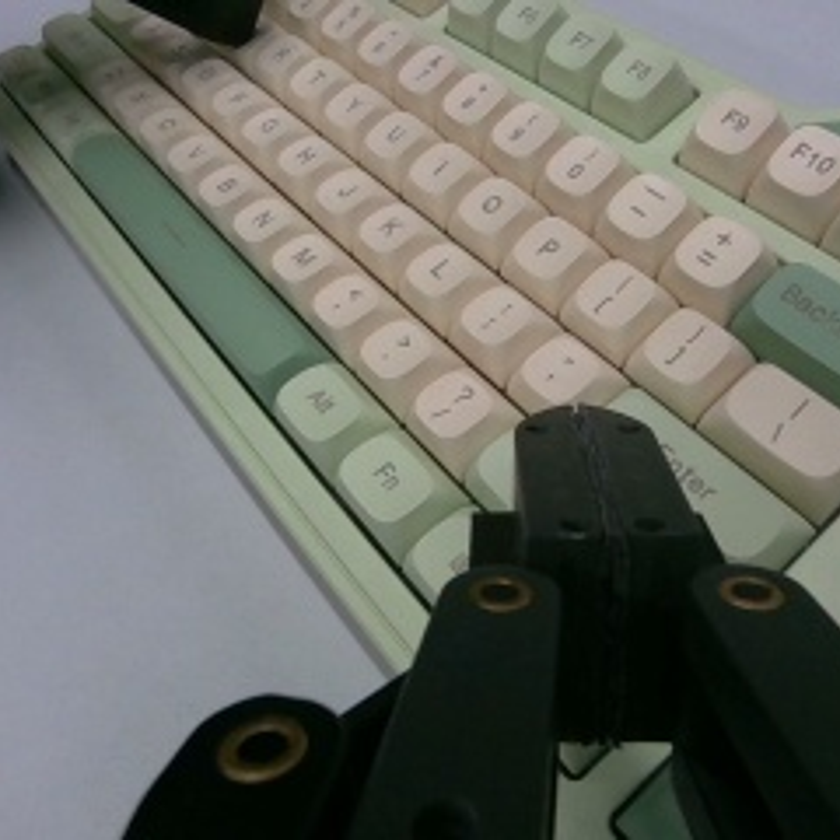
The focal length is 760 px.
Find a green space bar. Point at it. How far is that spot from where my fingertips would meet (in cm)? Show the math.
Where the fingertips would meet: pixel (569, 464), depth ≈ 11.2 cm
Green space bar: pixel (236, 306), depth ≈ 17.1 cm
Forward = object depth - fingertip depth = 17.1 - 11.2 = 5.9 cm
Right of the fingertips ≈ -7.0 cm
Down from the fingertips ≈ -3.2 cm
Total distance = √(forward² + right² + down²) = √(5.9² + (-7.0)² + (-3.2)²) = 9.7 cm
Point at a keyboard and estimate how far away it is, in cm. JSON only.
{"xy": [442, 218], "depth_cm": 17.5}
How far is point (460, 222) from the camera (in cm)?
17.0
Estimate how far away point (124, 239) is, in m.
0.20
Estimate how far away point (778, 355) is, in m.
0.14
